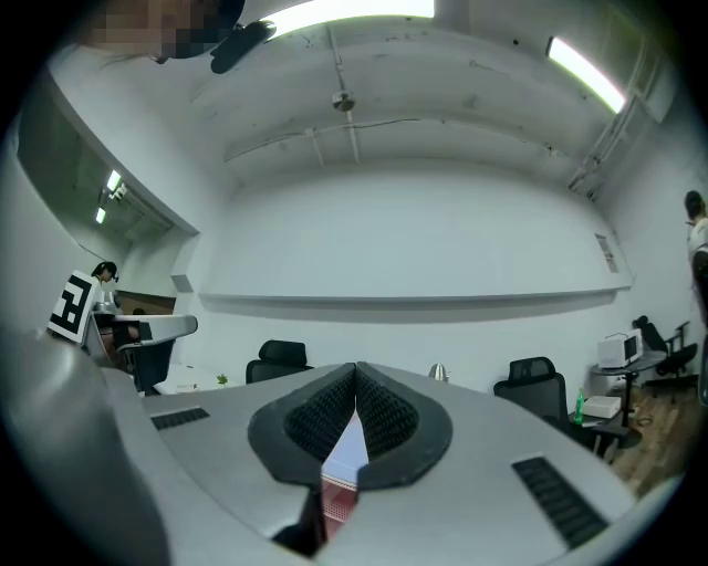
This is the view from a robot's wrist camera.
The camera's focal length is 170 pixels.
(1) how far between the surface at [323, 263] and the surface at [278, 349]
(A) 1.2 m
(B) 1.9 m
(C) 0.7 m
Solution: C
(2) Tell me which of the surface at [287, 271] and the surface at [468, 377] sits nearer to the lens.
(A) the surface at [287, 271]
(B) the surface at [468, 377]
Solution: B
(3) Determine the additional camera distance of the surface at [252, 175] over the surface at [323, 263].
(A) 0.3 m
(B) 0.2 m
(C) 0.6 m
(D) 0.4 m
Solution: C
(4) Could you work out the distance between the surface at [252, 175] and the surface at [342, 326]?
(A) 0.6 m
(B) 2.4 m
(C) 1.1 m
(D) 0.3 m
Solution: B
